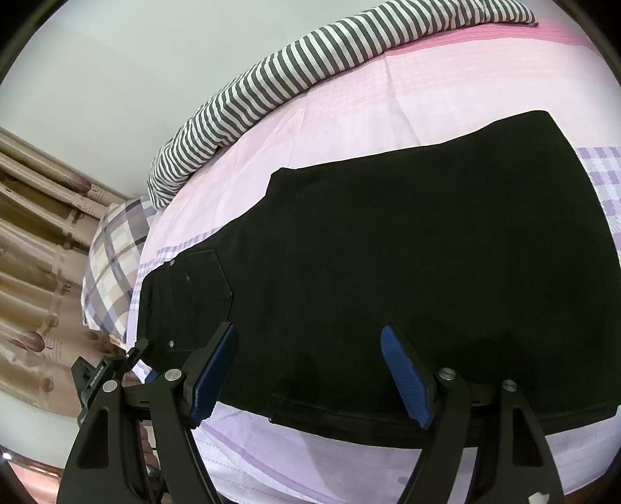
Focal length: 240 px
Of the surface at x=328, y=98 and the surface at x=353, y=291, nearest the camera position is the surface at x=353, y=291.
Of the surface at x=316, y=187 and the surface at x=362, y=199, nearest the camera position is the surface at x=362, y=199.
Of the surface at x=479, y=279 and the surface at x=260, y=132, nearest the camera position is the surface at x=479, y=279.
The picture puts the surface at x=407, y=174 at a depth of 0.149 m.
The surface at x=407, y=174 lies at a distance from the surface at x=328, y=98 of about 0.232 m.
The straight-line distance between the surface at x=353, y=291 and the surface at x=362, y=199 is 0.067 m.
